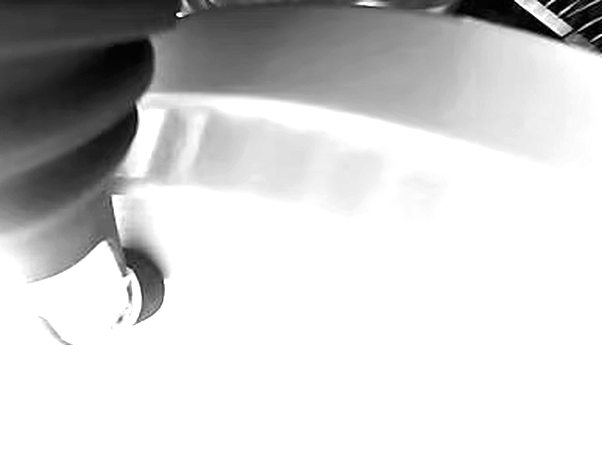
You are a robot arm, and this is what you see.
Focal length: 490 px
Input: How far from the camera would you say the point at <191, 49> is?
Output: 7.8 cm.
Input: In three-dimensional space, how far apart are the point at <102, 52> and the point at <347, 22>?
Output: 3.6 cm.
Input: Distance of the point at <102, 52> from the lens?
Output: 5.5 cm.
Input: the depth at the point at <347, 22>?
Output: 7.2 cm.
